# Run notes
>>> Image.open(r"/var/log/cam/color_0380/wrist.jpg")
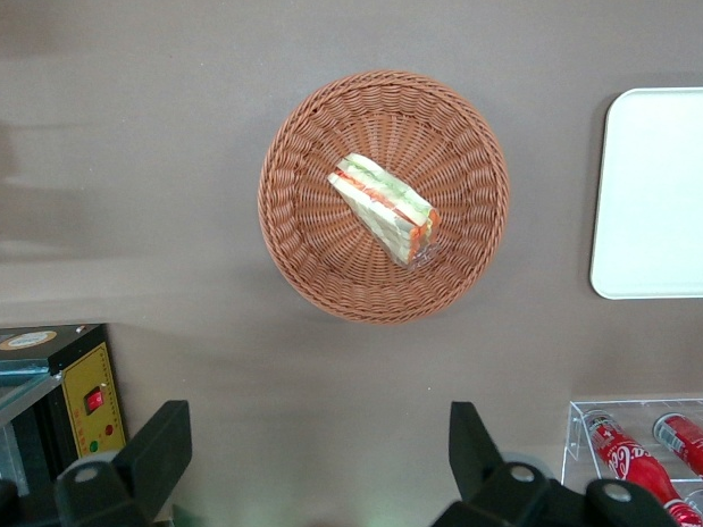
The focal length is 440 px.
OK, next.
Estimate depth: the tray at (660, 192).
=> 558 millimeters
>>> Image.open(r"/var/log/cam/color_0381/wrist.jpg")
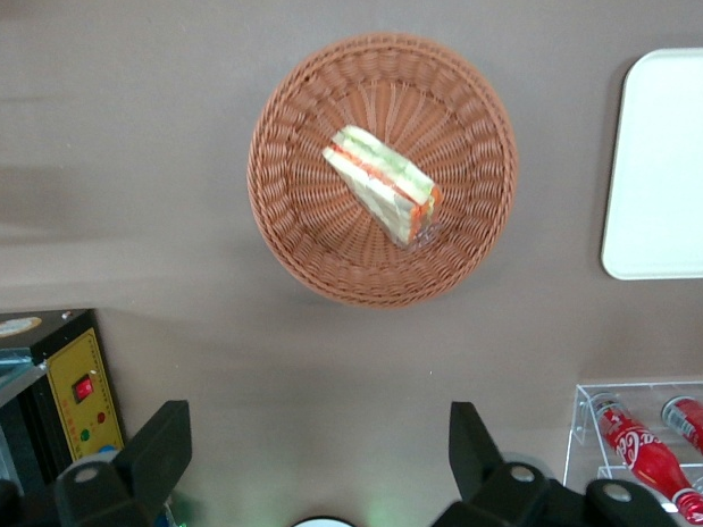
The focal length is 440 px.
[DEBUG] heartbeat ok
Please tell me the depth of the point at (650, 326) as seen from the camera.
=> 579 millimeters
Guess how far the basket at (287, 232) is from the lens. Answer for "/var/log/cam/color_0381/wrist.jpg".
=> 518 millimeters
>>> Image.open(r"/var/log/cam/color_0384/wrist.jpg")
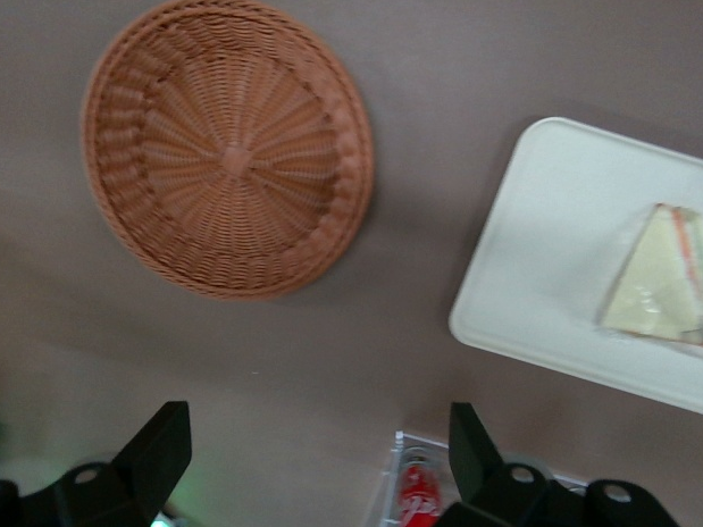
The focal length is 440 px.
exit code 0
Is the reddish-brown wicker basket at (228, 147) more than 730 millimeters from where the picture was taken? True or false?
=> false
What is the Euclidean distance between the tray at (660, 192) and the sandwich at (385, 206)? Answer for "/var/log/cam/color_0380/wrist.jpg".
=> 374 millimeters
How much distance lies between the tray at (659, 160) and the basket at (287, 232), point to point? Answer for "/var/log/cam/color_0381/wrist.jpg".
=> 450 millimeters
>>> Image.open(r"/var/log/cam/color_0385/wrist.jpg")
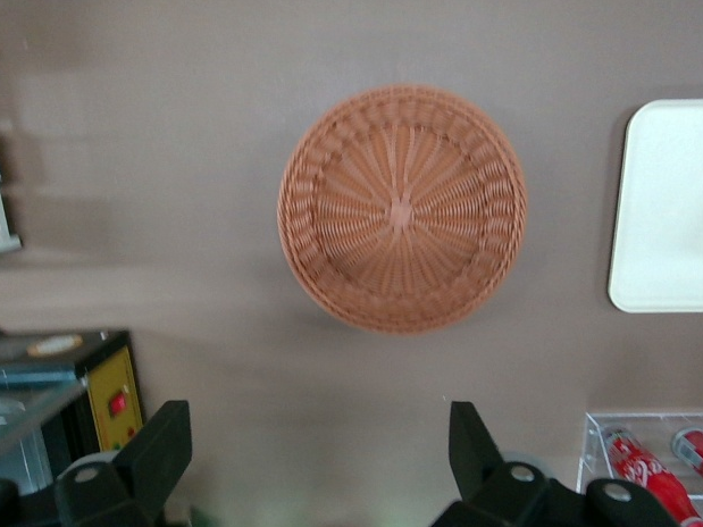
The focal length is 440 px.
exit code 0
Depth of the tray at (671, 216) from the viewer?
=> 556 millimeters
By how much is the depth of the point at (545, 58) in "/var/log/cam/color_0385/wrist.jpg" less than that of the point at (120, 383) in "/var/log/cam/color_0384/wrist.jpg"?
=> 82 millimeters
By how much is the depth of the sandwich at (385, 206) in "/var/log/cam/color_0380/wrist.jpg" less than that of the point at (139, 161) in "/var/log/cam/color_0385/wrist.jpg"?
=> 111 millimeters
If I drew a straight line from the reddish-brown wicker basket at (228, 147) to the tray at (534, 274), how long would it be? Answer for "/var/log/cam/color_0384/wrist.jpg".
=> 366 millimeters
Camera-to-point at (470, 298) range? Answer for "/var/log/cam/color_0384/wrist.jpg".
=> 509 millimeters
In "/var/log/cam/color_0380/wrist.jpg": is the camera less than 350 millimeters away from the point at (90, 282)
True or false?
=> false
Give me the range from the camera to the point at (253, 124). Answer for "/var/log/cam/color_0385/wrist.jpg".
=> 557 millimeters
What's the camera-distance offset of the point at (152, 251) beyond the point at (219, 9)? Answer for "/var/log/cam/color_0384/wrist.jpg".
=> 91 millimeters
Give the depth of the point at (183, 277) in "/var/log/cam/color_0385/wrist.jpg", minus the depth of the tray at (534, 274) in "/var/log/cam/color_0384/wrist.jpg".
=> 112 millimeters
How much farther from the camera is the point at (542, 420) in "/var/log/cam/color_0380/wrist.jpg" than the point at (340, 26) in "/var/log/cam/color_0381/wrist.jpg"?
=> 145 millimeters
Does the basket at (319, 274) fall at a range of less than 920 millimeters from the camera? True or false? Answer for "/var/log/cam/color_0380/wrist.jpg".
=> true
